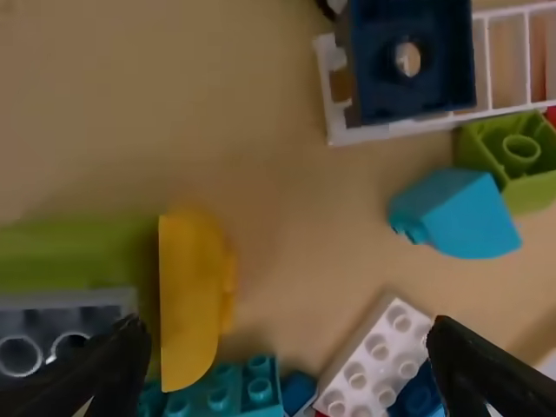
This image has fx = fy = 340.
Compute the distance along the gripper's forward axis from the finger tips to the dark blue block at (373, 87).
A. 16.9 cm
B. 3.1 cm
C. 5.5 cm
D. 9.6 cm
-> B
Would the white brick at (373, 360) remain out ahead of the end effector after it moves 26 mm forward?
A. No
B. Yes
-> B
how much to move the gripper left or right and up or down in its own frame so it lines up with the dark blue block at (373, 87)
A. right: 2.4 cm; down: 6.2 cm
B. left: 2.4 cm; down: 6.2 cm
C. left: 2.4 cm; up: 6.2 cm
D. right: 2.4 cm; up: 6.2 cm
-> D
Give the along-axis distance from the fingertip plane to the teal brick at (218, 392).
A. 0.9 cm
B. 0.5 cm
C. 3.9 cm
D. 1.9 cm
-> D
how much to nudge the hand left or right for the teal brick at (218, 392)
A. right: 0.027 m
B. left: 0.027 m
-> B
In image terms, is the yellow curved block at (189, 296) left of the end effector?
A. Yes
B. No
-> A
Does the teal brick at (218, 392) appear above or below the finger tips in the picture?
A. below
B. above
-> A
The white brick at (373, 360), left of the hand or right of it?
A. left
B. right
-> B
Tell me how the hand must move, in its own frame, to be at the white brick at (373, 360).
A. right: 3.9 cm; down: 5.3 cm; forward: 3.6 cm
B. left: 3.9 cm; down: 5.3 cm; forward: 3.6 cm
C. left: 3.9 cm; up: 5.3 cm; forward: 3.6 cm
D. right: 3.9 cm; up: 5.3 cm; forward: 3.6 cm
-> A
